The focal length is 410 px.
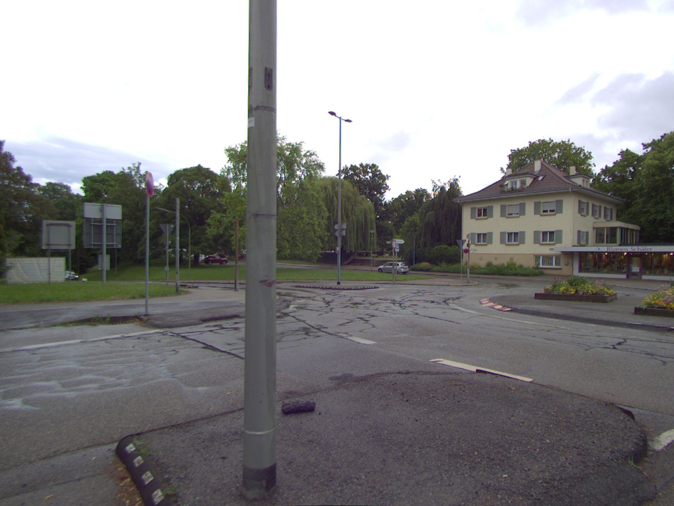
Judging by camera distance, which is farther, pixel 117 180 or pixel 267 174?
pixel 117 180

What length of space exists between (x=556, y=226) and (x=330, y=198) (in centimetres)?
3368

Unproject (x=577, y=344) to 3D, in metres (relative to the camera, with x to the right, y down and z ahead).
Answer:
(4.27, 1.56, 7.35)

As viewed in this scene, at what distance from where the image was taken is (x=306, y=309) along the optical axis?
1219cm

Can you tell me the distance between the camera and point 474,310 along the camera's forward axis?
12.5 meters

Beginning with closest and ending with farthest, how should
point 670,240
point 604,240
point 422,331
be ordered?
point 422,331 → point 670,240 → point 604,240

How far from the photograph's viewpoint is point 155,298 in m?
13.2

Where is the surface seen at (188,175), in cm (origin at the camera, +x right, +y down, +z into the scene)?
(-2130, -1062, 5953)

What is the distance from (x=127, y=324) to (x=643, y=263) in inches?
1795

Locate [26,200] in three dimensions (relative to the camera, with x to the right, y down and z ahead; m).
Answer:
(-45.41, -7.40, 60.77)

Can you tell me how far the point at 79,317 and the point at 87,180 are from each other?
251ft

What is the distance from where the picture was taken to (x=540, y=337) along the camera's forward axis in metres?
8.03

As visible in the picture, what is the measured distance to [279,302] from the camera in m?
13.7

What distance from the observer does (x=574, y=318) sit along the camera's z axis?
1114 centimetres

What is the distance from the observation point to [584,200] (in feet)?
154

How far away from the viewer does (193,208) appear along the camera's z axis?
57735 mm

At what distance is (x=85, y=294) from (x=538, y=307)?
14.1 metres

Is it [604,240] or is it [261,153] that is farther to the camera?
[604,240]

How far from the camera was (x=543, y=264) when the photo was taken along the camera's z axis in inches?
1829

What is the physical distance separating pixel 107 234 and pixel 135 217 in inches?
1765

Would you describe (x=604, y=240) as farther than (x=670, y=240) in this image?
Yes

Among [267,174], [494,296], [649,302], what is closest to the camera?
[267,174]

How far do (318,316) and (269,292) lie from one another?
8449 millimetres
